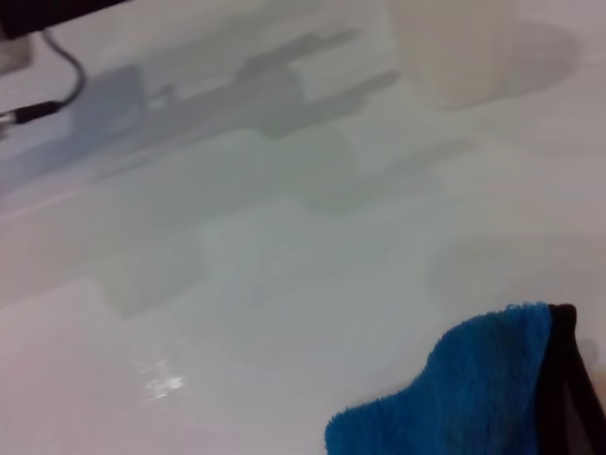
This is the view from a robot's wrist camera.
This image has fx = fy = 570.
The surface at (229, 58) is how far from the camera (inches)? The camera is separated from the surface at (229, 58) by 16 in.
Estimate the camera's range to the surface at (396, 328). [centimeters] The camera is separated from the surface at (396, 328) by 25 cm.
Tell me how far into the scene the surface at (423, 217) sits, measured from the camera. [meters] The z-distance from the camera to the surface at (423, 217) is 0.28 m.
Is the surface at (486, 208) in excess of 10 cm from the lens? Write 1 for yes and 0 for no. 1
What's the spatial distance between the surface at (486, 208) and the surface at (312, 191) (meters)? The straight-line distance between the surface at (486, 208) and the surface at (312, 191) is 0.09 m.
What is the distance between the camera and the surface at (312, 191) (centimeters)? Relative to the camera, the surface at (312, 191) sits at a depth of 31 cm.
